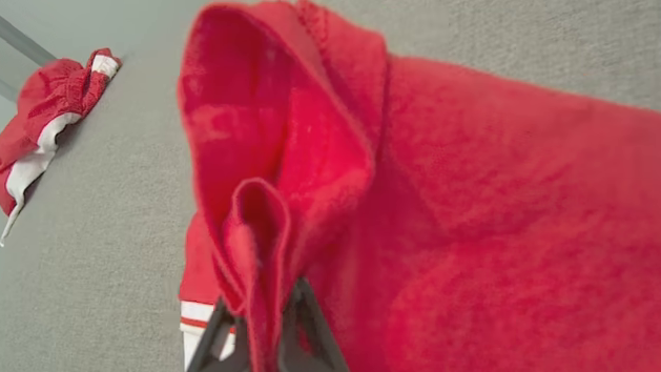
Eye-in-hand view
point <147, 103> compared to point <121, 288>, nearer ... Point <121, 288>.
farther one between point <636, 85> and point <141, 309> ... Point <141, 309>.
viewer distance to point <599, 83> ... 224 millimetres.
depth excess of point <39, 64> over point <99, 327> ... 659 millimetres.
